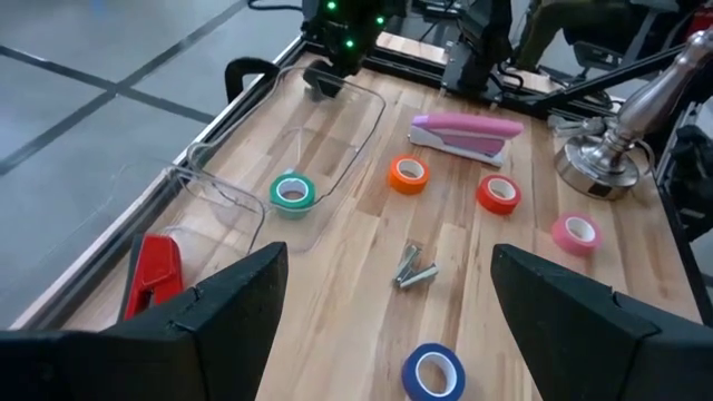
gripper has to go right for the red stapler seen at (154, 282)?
No

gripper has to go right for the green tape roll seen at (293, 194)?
No

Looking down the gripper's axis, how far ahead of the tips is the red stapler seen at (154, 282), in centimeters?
Roughly 21 centimeters

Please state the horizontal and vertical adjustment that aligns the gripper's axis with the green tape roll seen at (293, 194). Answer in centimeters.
Left 10 centimeters, down 10 centimeters

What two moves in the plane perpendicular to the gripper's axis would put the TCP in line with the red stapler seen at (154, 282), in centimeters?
Left 22 centimeters, down 14 centimeters

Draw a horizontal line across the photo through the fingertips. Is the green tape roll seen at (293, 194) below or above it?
Above

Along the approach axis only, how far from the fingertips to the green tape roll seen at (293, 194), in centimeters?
Roughly 38 centimeters

